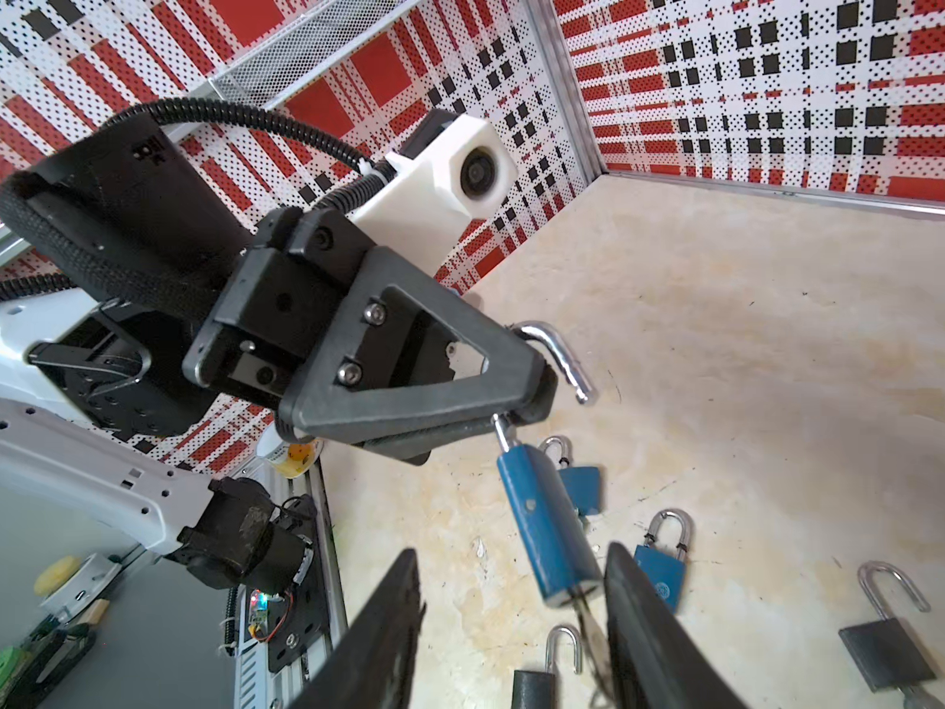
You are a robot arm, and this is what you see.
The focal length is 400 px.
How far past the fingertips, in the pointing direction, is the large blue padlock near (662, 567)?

138 millimetres

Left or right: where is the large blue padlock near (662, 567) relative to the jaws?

right

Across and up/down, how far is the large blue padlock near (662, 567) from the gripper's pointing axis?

122 millimetres right and 191 millimetres down

